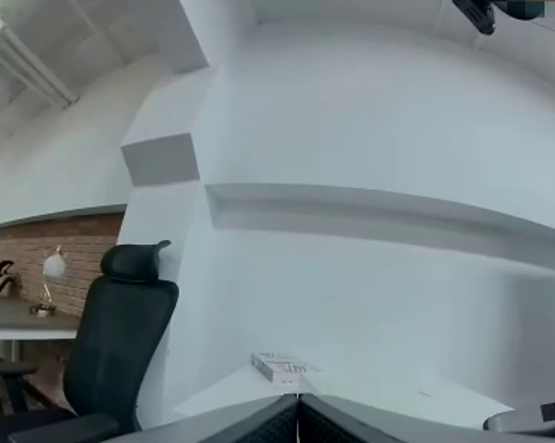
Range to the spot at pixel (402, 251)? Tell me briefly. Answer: The distance from the camera to the spot at pixel (402, 251) is 36.2 in.
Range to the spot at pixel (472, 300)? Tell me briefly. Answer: The distance from the camera to the spot at pixel (472, 300) is 30.2 in.
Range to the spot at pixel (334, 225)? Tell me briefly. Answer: The distance from the camera to the spot at pixel (334, 225) is 40.2 in.
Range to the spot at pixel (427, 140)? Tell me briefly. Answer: The distance from the camera to the spot at pixel (427, 140) is 37.7 in.
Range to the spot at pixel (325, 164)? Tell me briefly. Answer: The distance from the camera to the spot at pixel (325, 164) is 38.4 in.
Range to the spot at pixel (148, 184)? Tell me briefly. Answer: The distance from the camera to the spot at pixel (148, 184) is 43.3 in.
